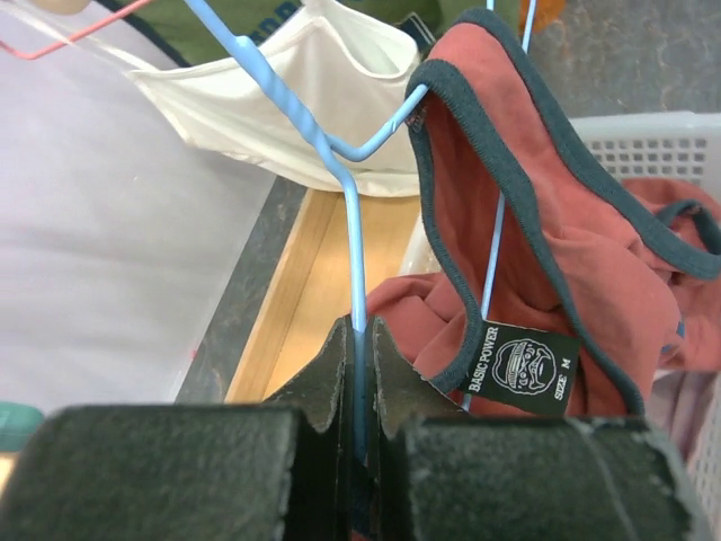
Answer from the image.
Q1. Is my hand over to the right of the cloth seen at (610, 265)? Return a boolean.
A1. False

Q2. Determine whether the cloth seen at (610, 265) is down or up from the white slatted plastic basket seen at (671, 145) in the image.
A2. Down

Q3. Which lateral direction in the image, right or left, should the white slatted plastic basket seen at (671, 145) be shifted to align with the gripper?
A3. Left

Q4. Quick one: is the white slatted plastic basket seen at (671, 145) farther from the lens than the cloth seen at (610, 265), or closer?
A4. Farther

